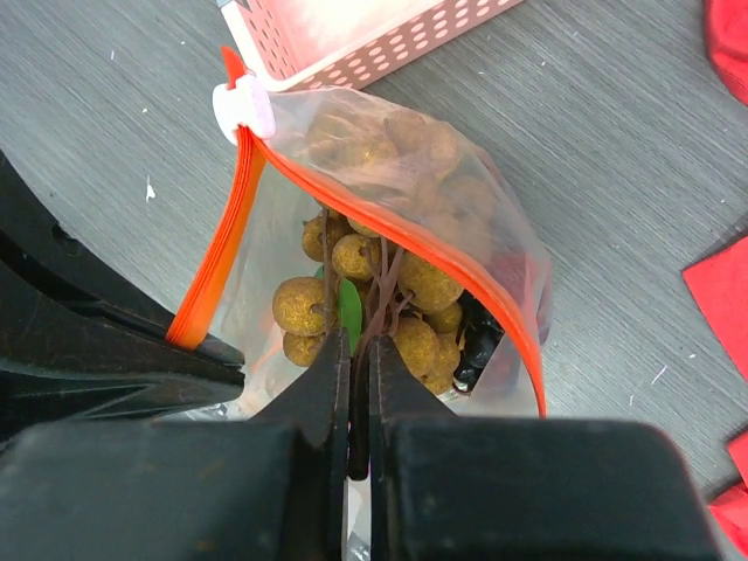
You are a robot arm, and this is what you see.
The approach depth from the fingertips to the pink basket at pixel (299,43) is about 29 cm.
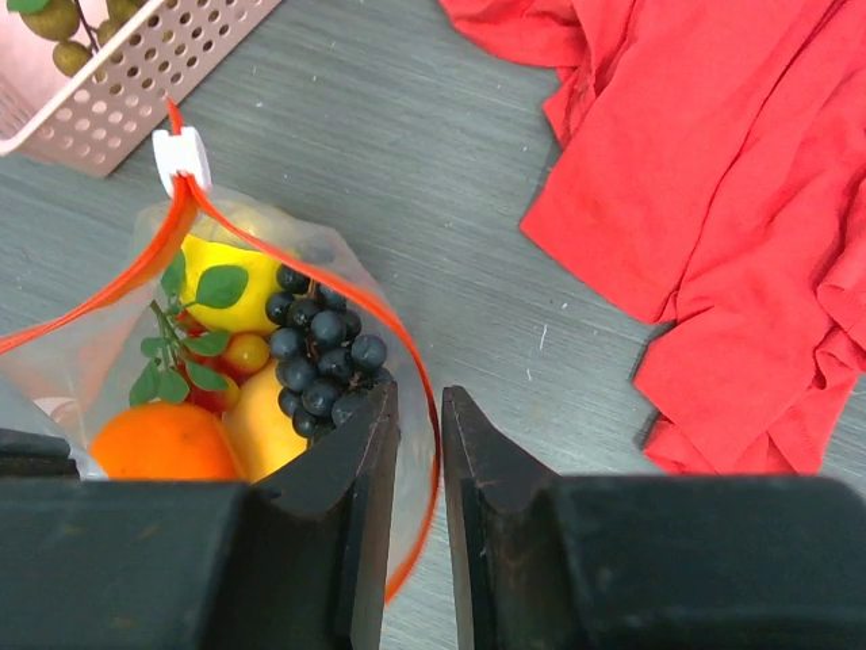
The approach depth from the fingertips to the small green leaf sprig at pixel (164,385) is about 7 cm.
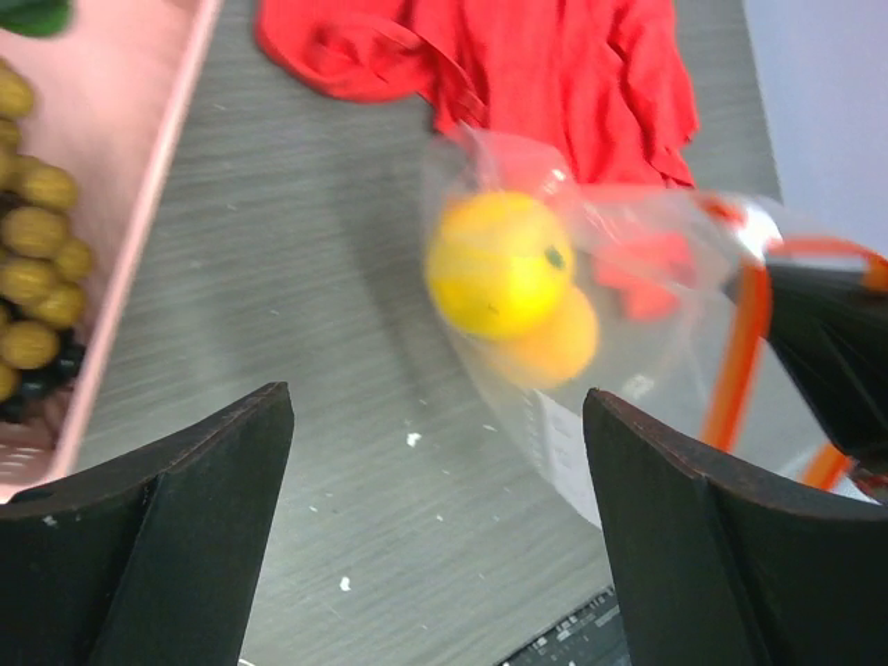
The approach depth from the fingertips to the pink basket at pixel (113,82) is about 23 cm.
